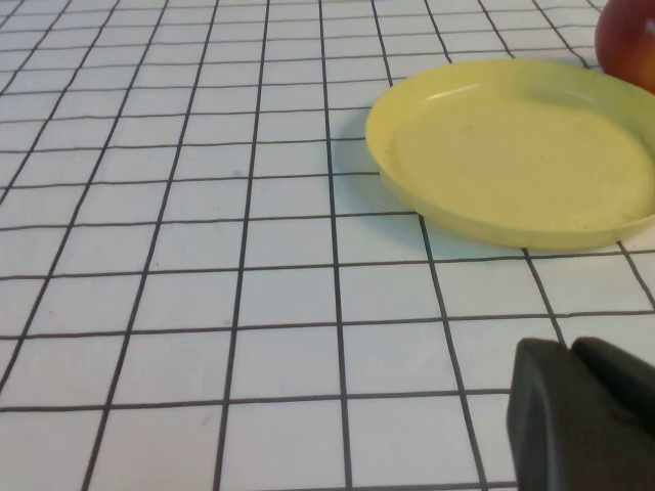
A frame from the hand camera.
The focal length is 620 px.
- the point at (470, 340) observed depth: 271mm
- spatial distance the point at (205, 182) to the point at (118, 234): 61mm
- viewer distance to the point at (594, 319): 277mm
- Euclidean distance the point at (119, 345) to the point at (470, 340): 155mm
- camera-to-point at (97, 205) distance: 354mm
